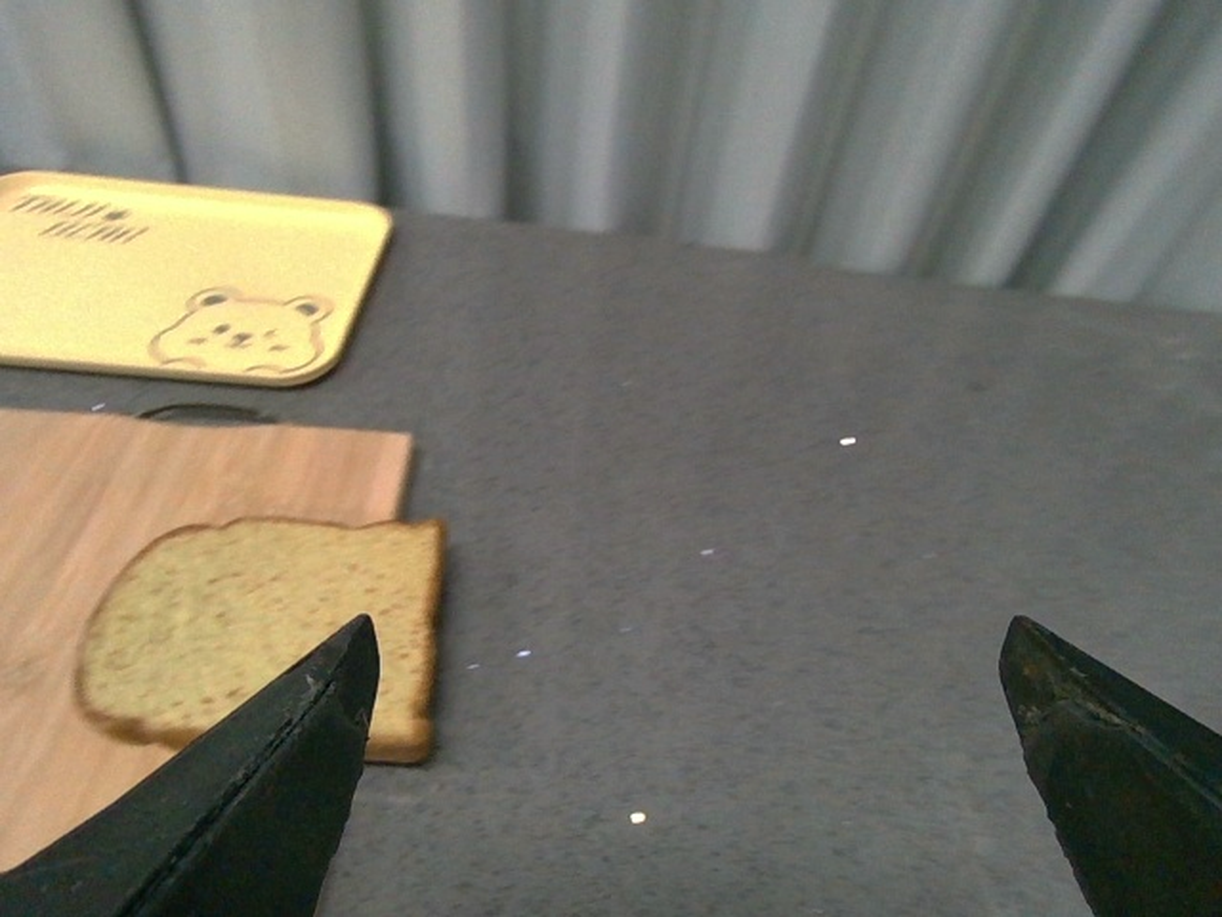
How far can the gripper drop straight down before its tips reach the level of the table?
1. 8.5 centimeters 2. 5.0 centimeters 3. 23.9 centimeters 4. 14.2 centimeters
3. 23.9 centimeters

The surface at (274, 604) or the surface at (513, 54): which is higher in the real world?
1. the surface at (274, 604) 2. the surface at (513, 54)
2. the surface at (513, 54)

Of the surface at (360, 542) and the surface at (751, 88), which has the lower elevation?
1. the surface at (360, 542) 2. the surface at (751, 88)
1. the surface at (360, 542)

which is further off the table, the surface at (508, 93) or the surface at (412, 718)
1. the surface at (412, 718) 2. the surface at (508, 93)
2. the surface at (508, 93)

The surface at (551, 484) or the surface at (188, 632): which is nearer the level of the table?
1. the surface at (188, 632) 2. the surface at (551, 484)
2. the surface at (551, 484)

